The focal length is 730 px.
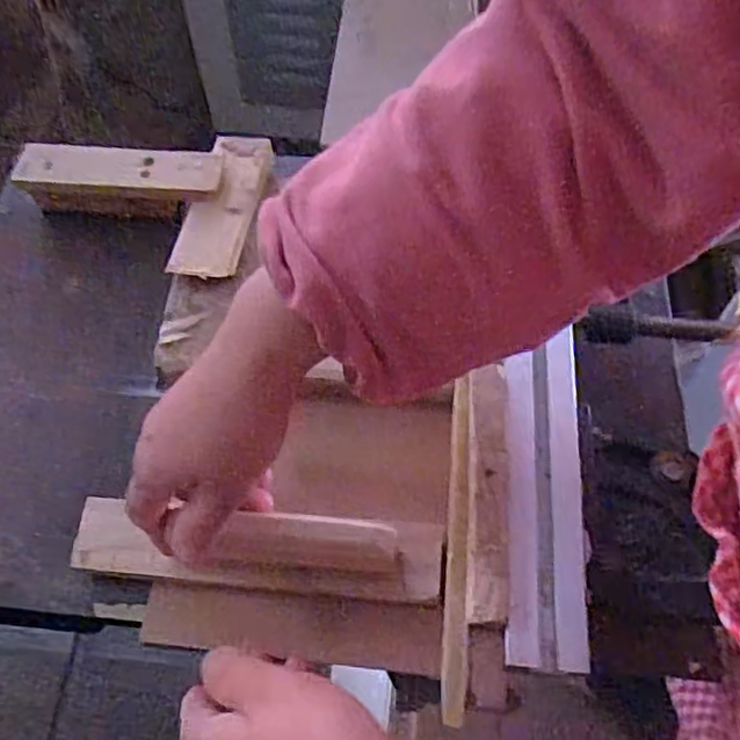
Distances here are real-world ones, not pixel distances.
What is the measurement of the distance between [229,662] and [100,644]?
0.401 feet

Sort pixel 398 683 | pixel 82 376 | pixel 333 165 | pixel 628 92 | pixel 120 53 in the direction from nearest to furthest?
1. pixel 628 92
2. pixel 333 165
3. pixel 398 683
4. pixel 82 376
5. pixel 120 53

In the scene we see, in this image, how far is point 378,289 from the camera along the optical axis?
292 millimetres

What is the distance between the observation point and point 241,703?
291 mm

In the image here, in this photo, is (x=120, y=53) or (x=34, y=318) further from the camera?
(x=120, y=53)

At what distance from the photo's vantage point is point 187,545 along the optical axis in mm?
366

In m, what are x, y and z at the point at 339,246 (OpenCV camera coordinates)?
(-0.012, -0.049, 0.290)

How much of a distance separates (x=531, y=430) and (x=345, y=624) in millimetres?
147

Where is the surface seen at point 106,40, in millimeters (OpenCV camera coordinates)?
(-477, -596, 1311)

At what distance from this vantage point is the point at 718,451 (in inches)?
14.49

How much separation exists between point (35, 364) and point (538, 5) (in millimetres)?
379

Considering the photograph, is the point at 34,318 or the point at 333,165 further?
the point at 34,318

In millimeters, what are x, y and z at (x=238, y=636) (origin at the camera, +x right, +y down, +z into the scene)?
(-71, 144, 396)

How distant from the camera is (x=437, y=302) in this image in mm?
300

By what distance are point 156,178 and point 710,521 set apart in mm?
412

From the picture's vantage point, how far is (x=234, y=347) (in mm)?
319

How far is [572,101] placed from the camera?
0.858 feet

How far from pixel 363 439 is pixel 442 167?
214 millimetres

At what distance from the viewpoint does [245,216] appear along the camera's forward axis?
1.658 ft

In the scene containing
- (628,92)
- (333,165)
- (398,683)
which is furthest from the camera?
(398,683)

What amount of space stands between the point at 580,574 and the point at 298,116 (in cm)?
120.9

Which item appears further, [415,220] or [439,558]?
[439,558]

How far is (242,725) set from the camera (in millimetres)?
284
